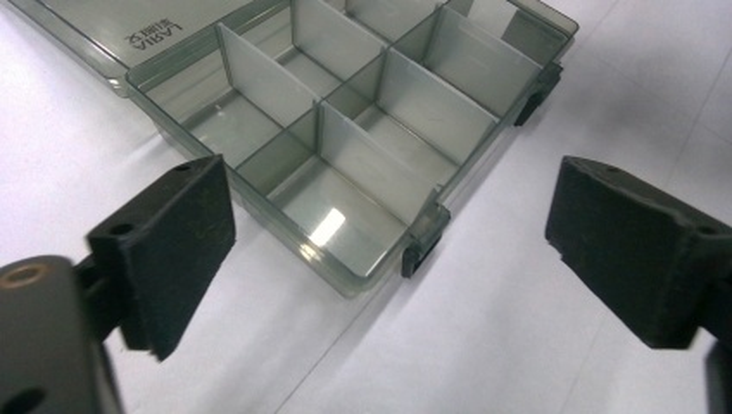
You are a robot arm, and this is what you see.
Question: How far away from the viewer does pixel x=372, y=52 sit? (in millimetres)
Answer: 187mm

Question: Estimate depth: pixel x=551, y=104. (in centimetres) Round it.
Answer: 24cm

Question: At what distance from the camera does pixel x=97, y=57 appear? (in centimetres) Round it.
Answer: 18cm

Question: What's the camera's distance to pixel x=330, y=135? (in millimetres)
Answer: 172mm

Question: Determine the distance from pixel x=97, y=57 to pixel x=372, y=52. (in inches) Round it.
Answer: 5in

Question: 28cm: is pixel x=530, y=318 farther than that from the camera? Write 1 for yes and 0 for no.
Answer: 0

